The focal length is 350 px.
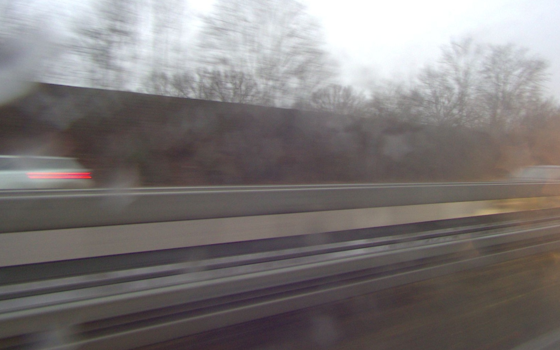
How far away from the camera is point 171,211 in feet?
7.33

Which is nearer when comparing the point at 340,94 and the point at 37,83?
the point at 37,83

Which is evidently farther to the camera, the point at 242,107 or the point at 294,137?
the point at 294,137

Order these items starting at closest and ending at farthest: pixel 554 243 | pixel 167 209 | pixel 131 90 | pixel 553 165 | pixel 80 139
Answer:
pixel 167 209
pixel 554 243
pixel 80 139
pixel 131 90
pixel 553 165

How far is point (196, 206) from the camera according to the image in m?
2.32

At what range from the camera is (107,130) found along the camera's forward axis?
822 inches

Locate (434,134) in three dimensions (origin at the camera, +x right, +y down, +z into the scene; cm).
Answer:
(1433, -358, 3216)

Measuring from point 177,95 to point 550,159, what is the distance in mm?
45603

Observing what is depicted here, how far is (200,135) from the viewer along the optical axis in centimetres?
2023

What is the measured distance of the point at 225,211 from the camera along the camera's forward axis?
2.39m

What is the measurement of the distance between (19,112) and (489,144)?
4223cm

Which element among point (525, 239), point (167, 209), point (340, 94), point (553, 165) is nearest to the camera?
point (167, 209)

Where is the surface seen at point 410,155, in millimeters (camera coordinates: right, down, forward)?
(10826, -1608, 28820)

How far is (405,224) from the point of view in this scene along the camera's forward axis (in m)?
4.19

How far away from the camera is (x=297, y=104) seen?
2584cm

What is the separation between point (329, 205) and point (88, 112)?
71.5 feet

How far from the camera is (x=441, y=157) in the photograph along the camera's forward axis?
3030cm

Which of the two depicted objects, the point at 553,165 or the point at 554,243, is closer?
the point at 554,243

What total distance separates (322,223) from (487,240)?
6.33 feet

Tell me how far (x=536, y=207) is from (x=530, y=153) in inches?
1697

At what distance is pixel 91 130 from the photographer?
20743mm

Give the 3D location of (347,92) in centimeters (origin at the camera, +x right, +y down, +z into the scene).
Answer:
(496, -586, 2563)

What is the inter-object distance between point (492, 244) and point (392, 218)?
4.21 ft
